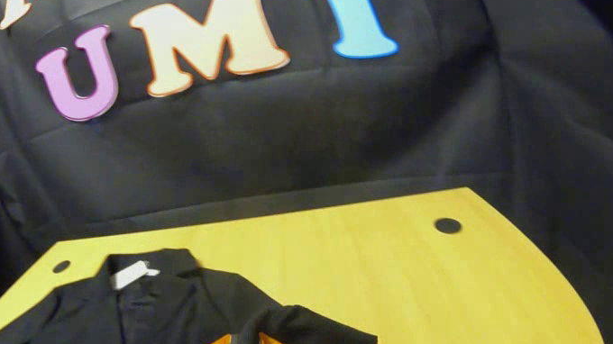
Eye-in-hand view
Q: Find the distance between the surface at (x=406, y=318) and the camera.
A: About 31.3 cm from the camera.
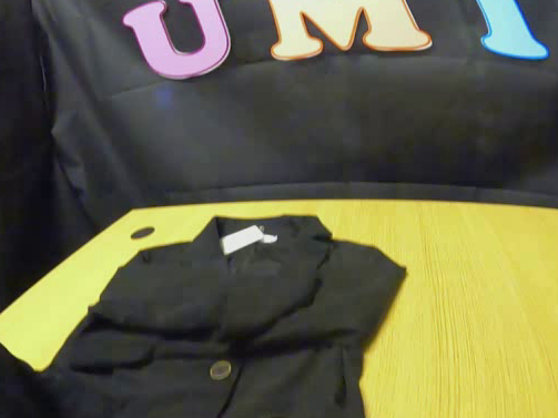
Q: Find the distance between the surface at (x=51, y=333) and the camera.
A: About 39.6 cm from the camera.
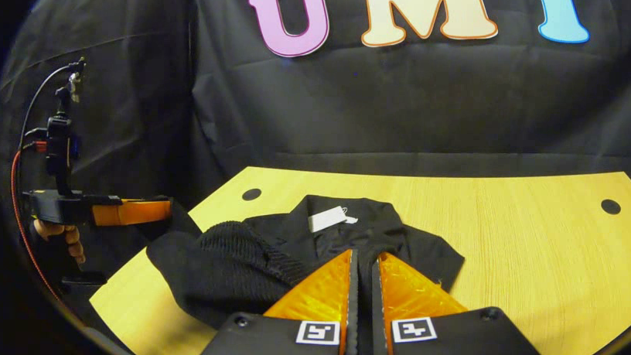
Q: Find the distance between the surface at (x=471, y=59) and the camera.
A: About 49.4 cm from the camera.
